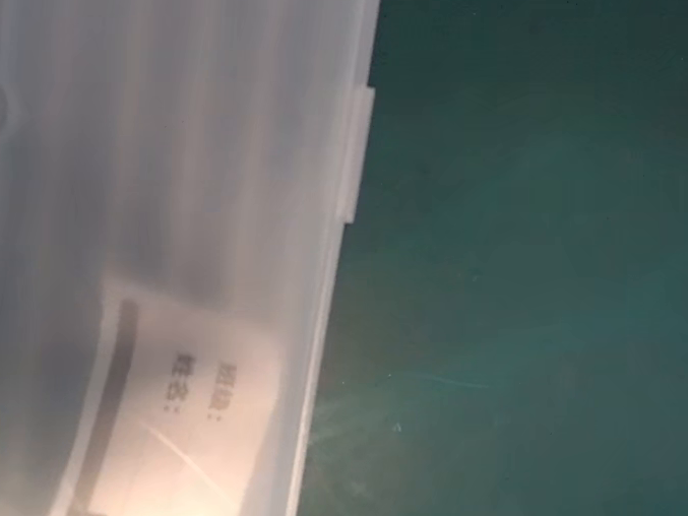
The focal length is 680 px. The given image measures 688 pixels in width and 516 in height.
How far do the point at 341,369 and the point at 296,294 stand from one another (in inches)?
1.30

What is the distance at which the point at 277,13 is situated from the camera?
122mm

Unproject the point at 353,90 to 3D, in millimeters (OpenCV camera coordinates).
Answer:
(1, -30, 137)

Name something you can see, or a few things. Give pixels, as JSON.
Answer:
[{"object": "clear pencil case", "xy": [177, 122]}]

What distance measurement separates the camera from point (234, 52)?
119 mm

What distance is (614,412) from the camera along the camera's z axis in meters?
0.220

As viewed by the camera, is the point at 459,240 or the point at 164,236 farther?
the point at 459,240

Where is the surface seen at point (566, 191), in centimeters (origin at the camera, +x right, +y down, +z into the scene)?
(5.0, -1.6, 18.9)

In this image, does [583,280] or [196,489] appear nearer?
[196,489]

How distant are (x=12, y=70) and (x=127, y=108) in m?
0.021

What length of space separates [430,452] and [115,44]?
12.4cm

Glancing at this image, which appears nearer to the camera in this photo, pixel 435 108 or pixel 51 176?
pixel 51 176

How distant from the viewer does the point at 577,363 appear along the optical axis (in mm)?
207

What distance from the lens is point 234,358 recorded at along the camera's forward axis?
0.443ft

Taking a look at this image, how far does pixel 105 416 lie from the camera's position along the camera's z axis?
124 millimetres

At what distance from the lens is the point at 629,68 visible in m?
0.190

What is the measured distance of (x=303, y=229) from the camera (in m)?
0.136
